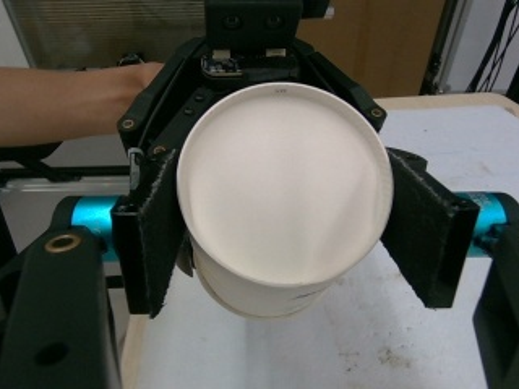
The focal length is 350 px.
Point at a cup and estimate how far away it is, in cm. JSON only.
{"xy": [284, 190], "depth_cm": 9.4}
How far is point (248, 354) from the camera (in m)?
0.25
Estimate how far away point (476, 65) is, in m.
1.89
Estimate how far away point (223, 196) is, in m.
0.09
